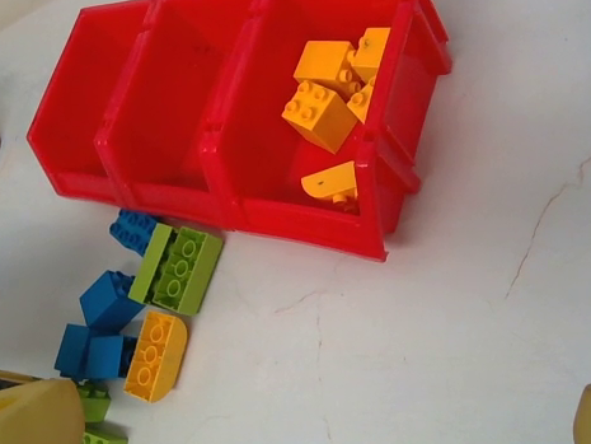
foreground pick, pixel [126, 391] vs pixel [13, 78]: pixel [126, 391]
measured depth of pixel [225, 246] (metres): 0.40
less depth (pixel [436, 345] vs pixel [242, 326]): pixel [436, 345]
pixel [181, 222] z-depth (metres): 0.44
